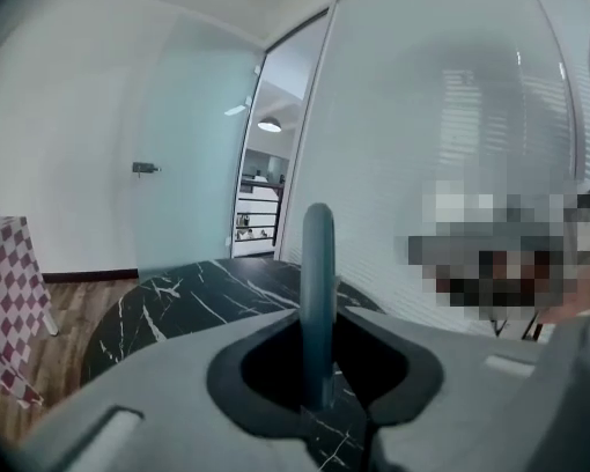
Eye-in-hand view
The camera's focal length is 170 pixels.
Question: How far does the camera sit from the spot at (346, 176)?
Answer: 67.5 cm

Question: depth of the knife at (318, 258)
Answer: 9.6 cm

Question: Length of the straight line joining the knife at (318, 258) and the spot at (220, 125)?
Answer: 178.5 cm

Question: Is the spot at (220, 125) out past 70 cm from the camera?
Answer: Yes

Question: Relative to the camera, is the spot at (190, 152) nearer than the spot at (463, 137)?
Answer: No

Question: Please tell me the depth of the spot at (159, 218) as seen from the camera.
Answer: 135.2 cm

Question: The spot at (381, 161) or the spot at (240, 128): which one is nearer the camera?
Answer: The spot at (381, 161)

